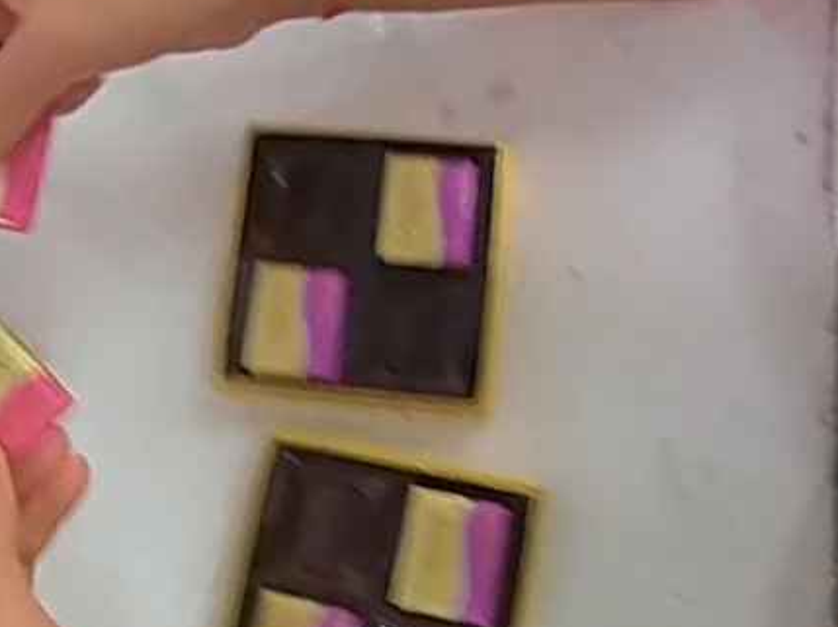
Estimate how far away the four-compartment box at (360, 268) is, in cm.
38.8
